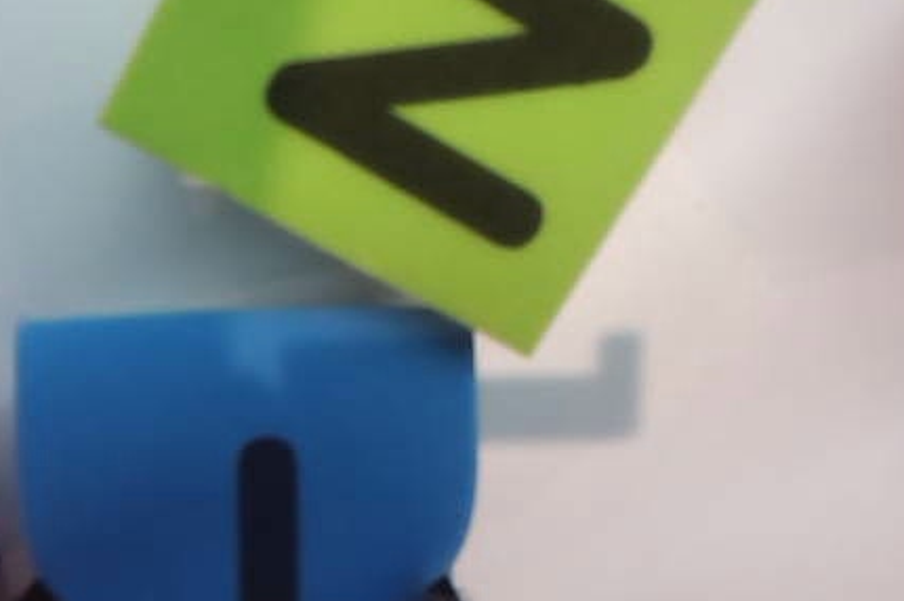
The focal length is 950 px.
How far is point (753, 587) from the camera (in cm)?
16.5
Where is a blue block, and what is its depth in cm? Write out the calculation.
Location: (249, 482)
Edge pixels: (26, 513), (467, 513)
Span in the image = 467 − 26 = 441 px
Real span ≈ 4.6 cm
Distance = focal length × real span / span in the image = 950 × 4.6 / 441 = 9.9 cm
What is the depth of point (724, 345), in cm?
15.5
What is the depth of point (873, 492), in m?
0.163
